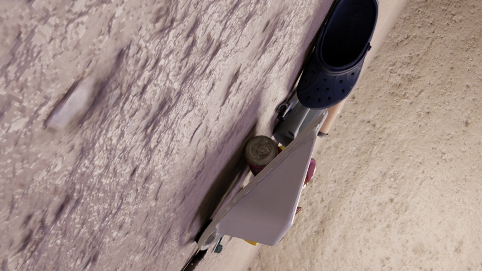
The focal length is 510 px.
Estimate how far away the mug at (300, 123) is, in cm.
108.4
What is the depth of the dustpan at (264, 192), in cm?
90.7
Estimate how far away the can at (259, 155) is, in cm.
93.6
